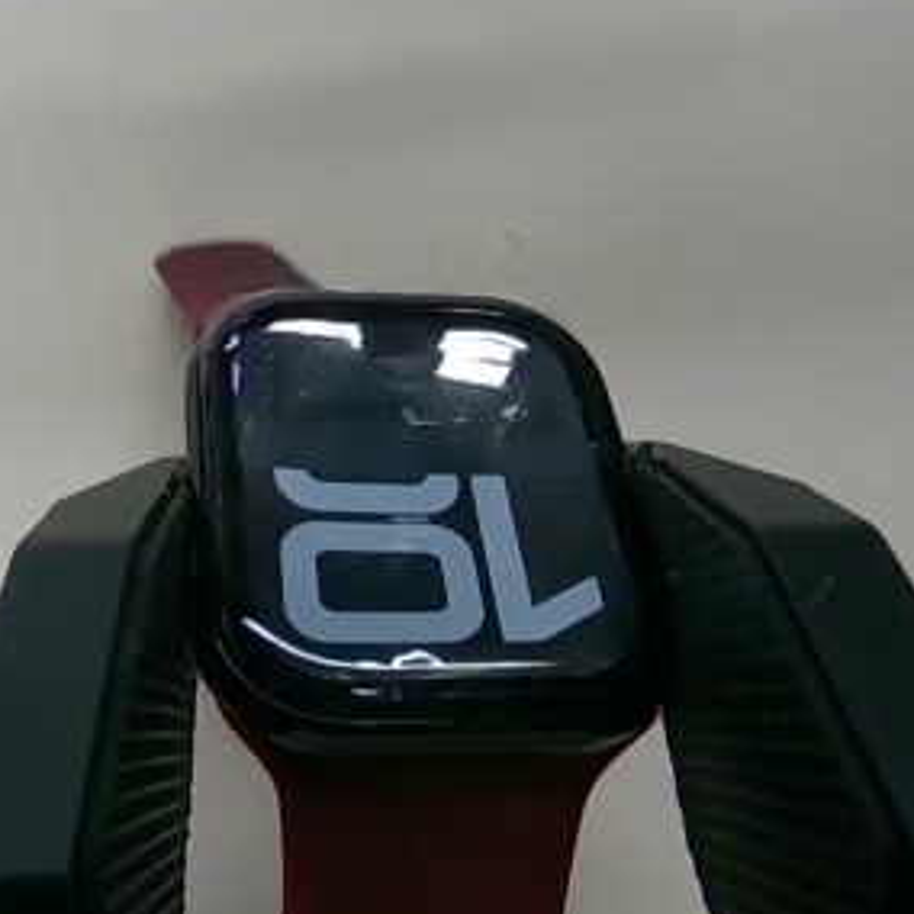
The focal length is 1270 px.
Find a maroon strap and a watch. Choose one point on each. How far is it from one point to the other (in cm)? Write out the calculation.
Maroon strap: pixel (207, 275), depth ≈ 19.4 cm
Watch: pixel (423, 629), depth ≈ 8.5 cm
Difference in the image plane ≈ 3.9 cm
Depth difference = 19.4 - 8.5 = 10.9 cm
Straight-line distance = sqrt(difference in the image plane^2 + depth difference^2) = sqrt(3.9^2 + 10.9^2) = 11.6 cm
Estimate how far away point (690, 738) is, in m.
0.085
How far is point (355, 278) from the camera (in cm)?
19.3
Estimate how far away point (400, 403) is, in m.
0.102
